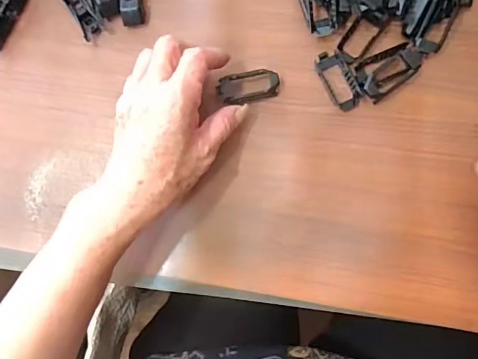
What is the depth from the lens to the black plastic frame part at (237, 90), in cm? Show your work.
Opposite edges: (216, 92), (280, 81)
Actual size across the view: about 5.3 cm
Apparent size = sqrt((280 - 216)^2 + (92 - 81)^2) = 65 px
Focal length: about 430 px
Distance from the camera = focal length * actual size / apparent size = 430 * 5.3 / 65 = 35.1 cm
